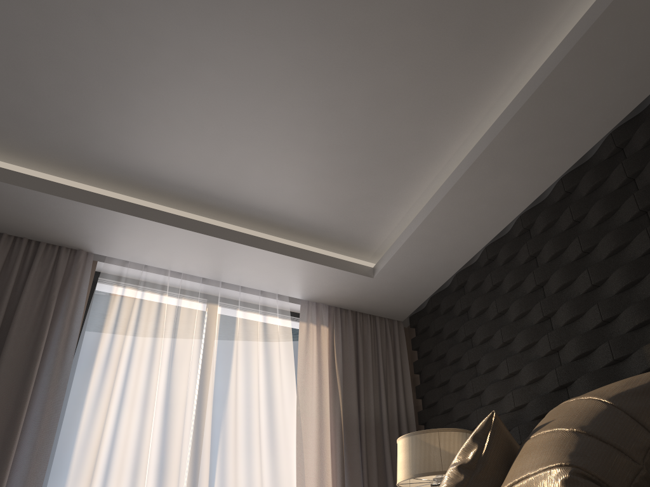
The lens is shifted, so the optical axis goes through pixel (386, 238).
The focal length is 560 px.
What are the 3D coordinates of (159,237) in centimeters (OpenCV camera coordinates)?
(-143, 0, 351)

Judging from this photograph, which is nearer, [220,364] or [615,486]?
[615,486]

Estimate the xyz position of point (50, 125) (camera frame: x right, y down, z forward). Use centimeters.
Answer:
(-174, -59, 290)

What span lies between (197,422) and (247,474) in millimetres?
457

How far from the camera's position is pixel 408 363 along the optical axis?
4.61 metres

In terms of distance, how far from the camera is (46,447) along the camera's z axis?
116 inches

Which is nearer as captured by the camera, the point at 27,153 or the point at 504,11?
the point at 504,11

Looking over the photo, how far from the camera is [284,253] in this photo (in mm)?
3784

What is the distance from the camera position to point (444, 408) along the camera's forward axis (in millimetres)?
3945

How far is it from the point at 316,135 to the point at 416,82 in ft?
2.10

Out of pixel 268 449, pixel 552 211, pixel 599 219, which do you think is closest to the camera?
pixel 599 219

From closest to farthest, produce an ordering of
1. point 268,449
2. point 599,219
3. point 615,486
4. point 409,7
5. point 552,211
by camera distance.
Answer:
point 615,486
point 409,7
point 599,219
point 552,211
point 268,449

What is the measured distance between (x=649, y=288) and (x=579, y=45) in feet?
3.71

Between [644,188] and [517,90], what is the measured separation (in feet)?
2.61

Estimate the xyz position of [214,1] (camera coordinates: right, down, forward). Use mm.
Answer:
(-723, -999, 2357)

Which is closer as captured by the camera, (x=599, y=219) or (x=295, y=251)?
(x=599, y=219)

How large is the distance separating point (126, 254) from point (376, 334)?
6.60 feet

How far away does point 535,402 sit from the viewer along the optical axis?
308 cm

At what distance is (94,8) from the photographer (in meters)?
2.35

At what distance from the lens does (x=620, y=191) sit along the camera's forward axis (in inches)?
111

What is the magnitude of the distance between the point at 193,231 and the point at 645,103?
2.68 m

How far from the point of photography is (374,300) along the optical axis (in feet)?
14.6

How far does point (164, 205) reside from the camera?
3526 millimetres
